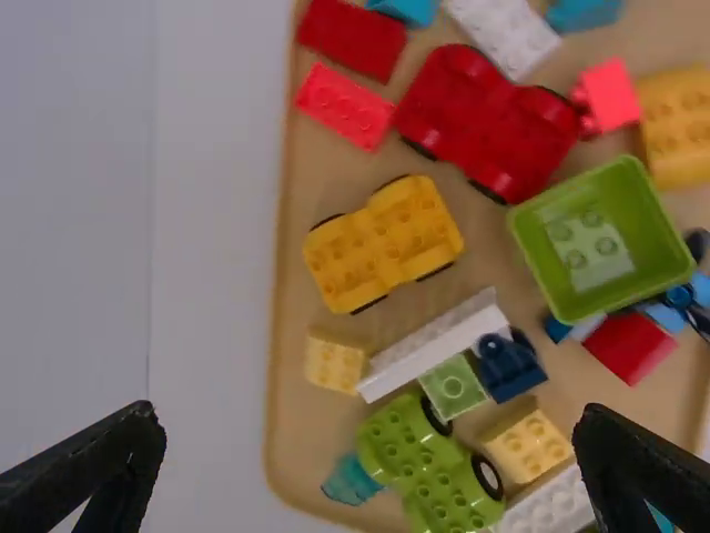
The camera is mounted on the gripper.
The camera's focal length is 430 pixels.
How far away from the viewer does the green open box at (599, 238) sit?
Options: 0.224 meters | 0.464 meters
0.224 meters
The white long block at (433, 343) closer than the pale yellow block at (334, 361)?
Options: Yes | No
Yes
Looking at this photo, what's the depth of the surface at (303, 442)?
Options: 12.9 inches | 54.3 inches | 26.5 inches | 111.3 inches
12.9 inches
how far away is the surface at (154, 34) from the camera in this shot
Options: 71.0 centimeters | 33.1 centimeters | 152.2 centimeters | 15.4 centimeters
33.1 centimeters
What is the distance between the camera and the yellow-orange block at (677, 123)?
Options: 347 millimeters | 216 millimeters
216 millimeters
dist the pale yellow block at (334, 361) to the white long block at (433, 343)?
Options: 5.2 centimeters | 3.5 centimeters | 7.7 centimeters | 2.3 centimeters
7.7 centimeters
